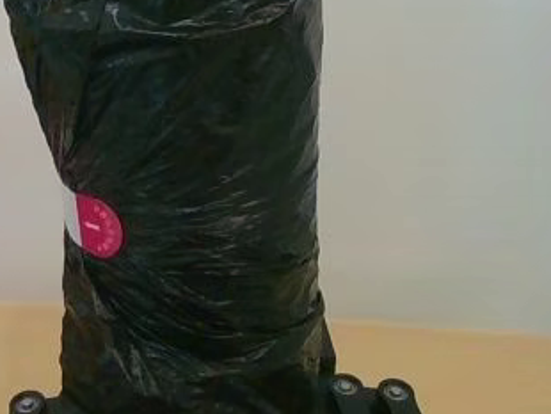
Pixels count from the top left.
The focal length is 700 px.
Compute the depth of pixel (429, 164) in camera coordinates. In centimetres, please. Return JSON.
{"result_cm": 36.8}
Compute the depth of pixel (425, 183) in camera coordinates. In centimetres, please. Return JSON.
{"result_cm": 37.3}
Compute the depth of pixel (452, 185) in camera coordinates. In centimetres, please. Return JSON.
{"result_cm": 37.3}
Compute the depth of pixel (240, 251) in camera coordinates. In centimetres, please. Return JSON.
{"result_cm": 10.8}
